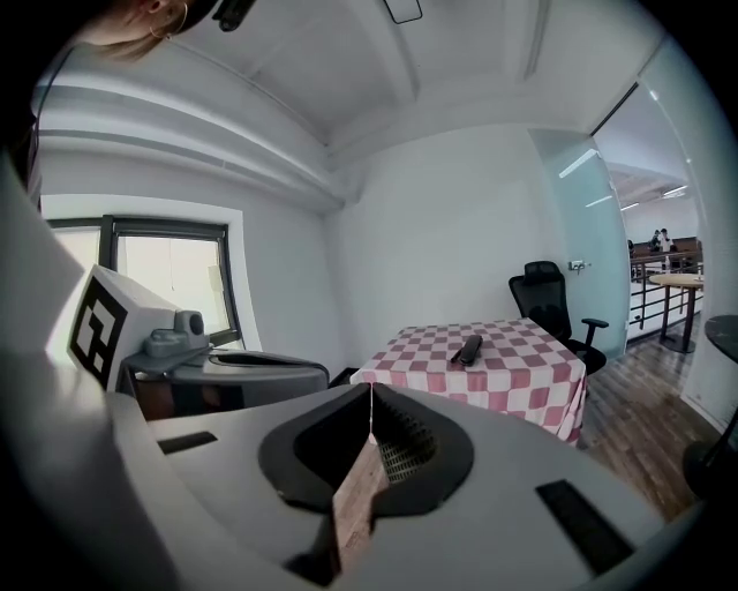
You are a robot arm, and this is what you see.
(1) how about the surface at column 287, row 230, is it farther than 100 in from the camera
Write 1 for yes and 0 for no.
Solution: 0
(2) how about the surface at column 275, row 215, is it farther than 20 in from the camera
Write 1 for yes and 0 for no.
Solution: 1
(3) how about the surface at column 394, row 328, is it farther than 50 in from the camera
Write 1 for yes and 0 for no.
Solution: 1
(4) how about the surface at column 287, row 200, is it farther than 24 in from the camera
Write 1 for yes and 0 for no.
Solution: 1
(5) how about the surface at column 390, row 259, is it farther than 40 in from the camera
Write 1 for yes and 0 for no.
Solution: 1
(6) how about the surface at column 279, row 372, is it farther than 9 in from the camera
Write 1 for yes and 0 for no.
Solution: 0
